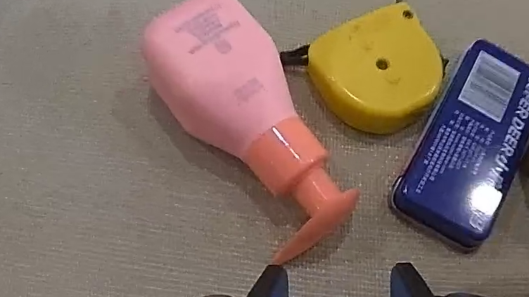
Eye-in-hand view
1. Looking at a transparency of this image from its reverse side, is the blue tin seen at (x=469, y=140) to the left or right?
left
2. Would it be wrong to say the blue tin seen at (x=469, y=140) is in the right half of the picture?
no
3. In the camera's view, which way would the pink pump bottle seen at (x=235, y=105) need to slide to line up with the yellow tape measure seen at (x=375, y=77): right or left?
right
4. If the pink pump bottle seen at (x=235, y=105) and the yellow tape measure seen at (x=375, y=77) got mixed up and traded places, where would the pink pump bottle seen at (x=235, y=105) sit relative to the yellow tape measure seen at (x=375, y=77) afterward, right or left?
right
